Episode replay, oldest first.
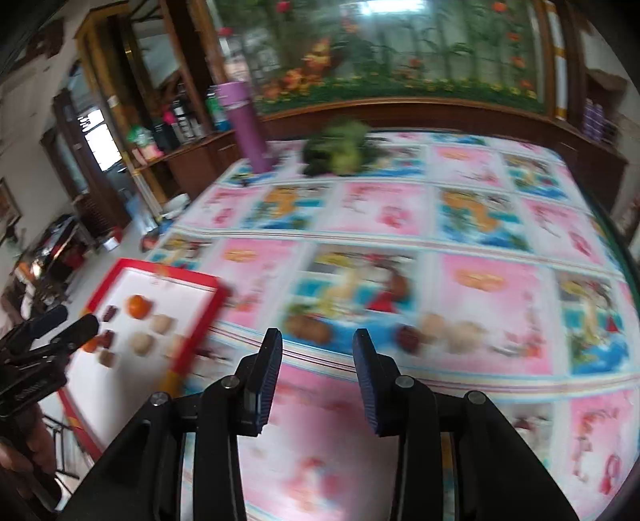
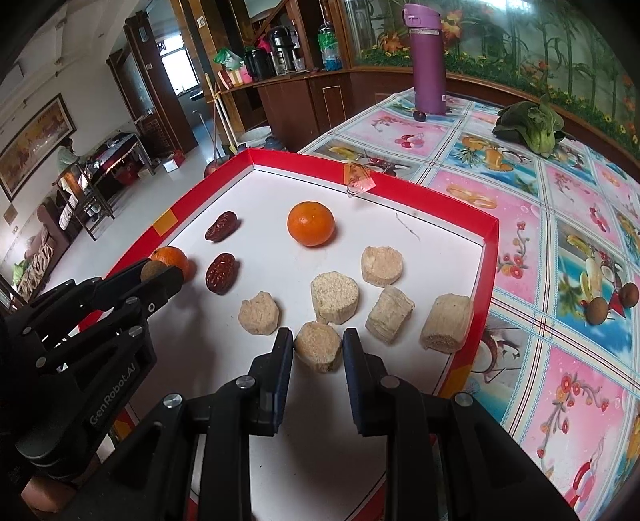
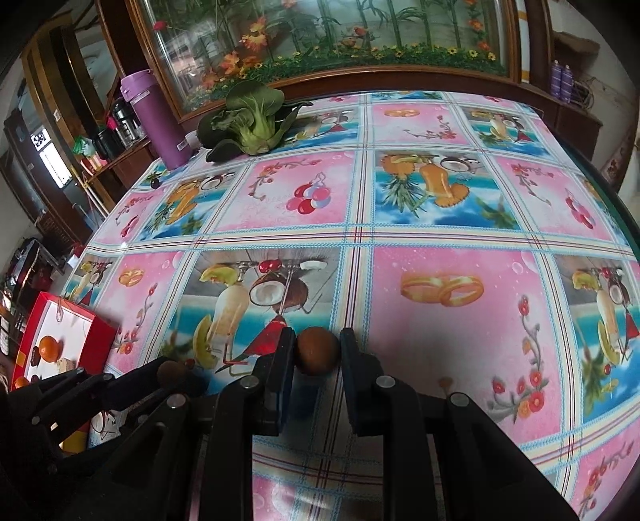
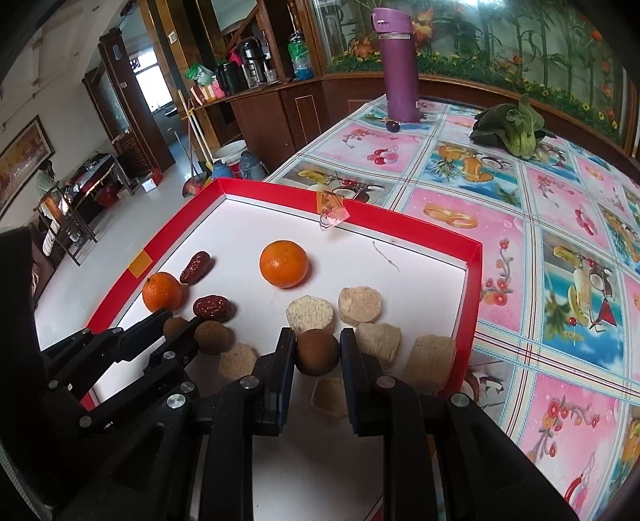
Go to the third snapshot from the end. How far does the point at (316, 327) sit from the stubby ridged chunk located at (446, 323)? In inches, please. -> 2.6 inches
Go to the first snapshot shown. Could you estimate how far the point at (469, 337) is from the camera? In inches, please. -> 6.9 inches
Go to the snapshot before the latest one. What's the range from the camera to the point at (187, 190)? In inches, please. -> 11.7 inches
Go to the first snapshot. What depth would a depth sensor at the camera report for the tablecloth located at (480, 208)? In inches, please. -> 10.8 inches
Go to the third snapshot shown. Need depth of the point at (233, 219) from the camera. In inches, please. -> 8.7 inches
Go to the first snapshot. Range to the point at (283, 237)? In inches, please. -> 12.7 inches
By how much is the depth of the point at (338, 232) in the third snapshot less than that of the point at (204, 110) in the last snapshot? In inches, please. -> 50.2 inches
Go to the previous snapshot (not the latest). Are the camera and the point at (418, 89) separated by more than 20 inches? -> yes
